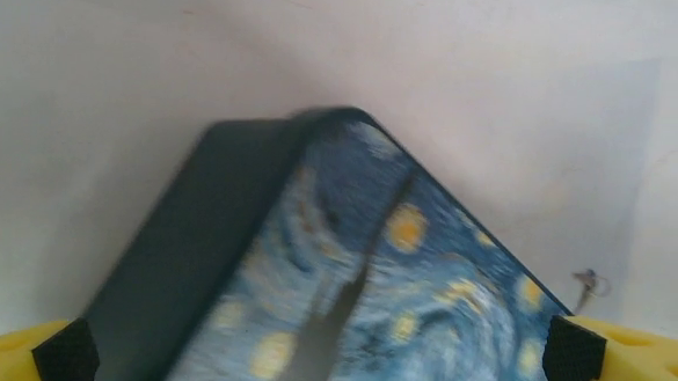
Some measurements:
**Question:** Tell me the sideways distance I'd have to cover to line up with the key at pixel x=589, y=285.
**Answer:** right 8.2 in

**Question:** I want to know how far the key at pixel x=589, y=285 is from the camera.
**Answer:** roughly 13.5 in

